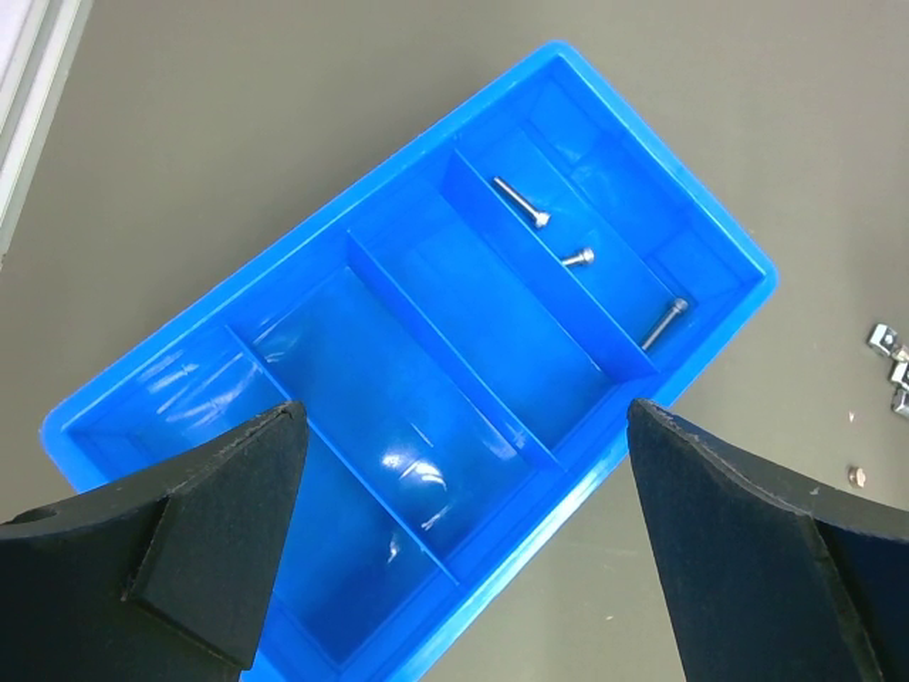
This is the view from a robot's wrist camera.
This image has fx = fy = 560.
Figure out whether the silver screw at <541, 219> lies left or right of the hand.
The answer is right.
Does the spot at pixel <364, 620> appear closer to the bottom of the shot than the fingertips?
Yes.
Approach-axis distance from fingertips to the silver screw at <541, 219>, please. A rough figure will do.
It's 23 cm.
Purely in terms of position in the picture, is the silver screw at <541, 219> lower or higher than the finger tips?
In the picture, the silver screw at <541, 219> appears higher than the finger tips.
